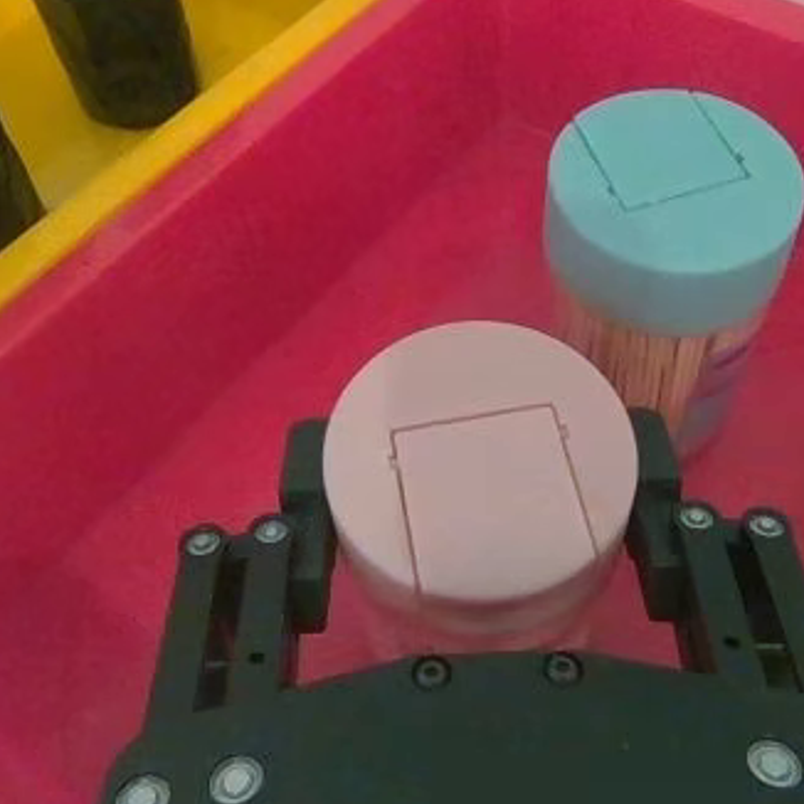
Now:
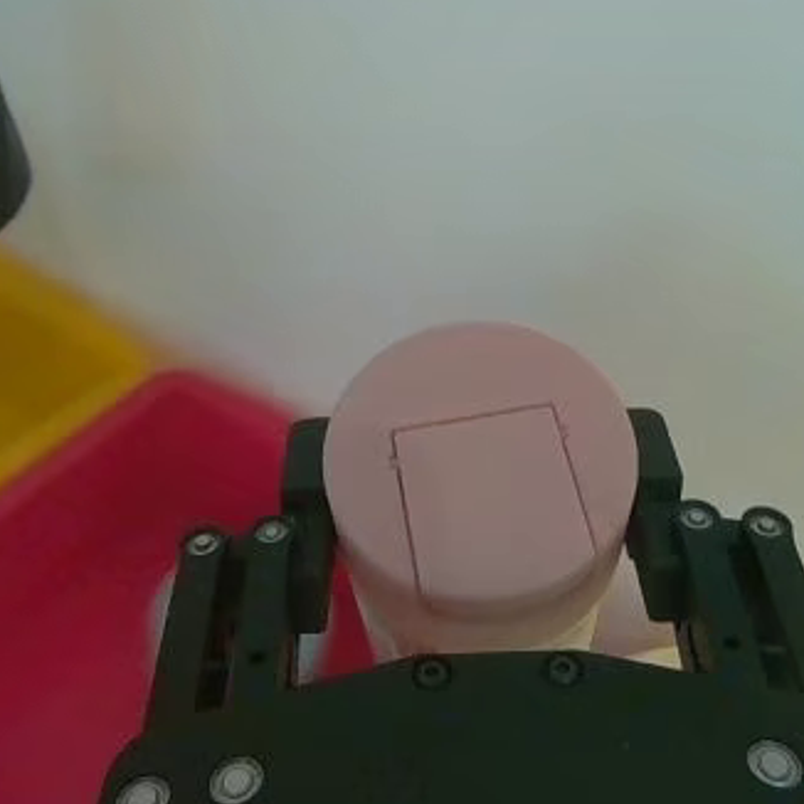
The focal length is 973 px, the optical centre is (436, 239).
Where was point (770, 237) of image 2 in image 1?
out of view
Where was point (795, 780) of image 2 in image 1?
on the gripper
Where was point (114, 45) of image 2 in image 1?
out of view
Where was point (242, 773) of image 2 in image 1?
on the gripper
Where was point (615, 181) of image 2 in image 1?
out of view
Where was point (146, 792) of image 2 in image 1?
on the gripper
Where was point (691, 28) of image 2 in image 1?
out of view
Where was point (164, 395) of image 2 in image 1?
out of view
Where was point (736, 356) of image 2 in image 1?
out of view
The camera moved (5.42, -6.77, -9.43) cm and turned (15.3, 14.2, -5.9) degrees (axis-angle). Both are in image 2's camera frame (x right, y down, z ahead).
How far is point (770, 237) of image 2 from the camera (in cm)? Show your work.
Match in image 1: out of view, so can't triangulate
Depth by eye ≈ 25.3 cm
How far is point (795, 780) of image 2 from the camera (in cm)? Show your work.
Match in image 1: it moves with the camera, so can't triangulate
Depth by eye ≈ 9.5 cm
